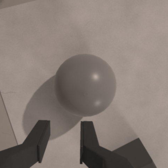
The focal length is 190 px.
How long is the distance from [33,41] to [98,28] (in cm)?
6.7

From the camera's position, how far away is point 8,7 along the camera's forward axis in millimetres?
181

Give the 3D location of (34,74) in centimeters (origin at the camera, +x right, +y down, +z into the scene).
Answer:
(-5.2, -1.0, 19.6)

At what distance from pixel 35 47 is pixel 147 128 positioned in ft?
0.496

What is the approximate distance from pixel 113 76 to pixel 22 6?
0.364 ft

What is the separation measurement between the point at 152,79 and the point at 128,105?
3.8 centimetres

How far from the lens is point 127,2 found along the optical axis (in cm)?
18.2

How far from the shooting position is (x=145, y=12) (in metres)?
0.184

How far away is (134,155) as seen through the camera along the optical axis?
191 mm

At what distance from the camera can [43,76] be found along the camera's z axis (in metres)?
0.197

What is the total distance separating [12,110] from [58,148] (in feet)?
0.223

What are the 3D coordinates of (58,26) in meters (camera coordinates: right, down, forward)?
(-0.026, -0.057, 0.185)

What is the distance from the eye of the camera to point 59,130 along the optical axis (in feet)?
0.693

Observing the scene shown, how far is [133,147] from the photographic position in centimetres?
20.3

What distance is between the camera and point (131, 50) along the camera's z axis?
7.58 inches

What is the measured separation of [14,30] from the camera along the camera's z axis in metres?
0.185

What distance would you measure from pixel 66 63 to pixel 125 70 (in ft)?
0.235

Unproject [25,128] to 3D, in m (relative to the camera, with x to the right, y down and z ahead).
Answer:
(-0.066, 0.050, 0.210)
